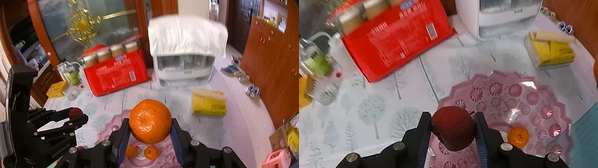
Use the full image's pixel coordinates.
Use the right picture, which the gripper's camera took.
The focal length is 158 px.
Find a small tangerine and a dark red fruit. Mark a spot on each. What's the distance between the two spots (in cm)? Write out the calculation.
Small tangerine: at (518, 136), depth ~ 26.5 cm
Dark red fruit: at (453, 128), depth ~ 10.2 cm
Offset in the image plane ~ 15.0 cm
Depth offset = 26.5 - 10.2 = 16.3 cm
Total distance = sqrt(offset in the image plane**2 + depth offset**2) = sqrt(15.0**2 + 16.3**2) = 22.2 cm
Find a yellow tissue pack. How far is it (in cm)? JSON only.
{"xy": [550, 51], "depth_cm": 35.1}
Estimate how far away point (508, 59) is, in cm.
41.8
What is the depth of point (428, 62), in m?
0.436
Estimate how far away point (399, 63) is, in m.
0.404
